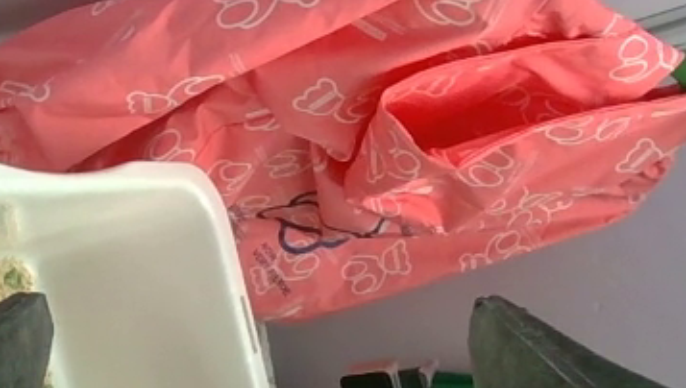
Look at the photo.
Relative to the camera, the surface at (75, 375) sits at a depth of 55.4 cm.
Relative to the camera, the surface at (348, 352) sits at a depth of 90.5 cm.
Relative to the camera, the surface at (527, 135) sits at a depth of 55.3 cm.
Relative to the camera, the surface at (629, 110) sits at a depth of 57.0 cm.
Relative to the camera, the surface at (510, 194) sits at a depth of 63.5 cm.
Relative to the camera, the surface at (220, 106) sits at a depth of 55.5 cm.
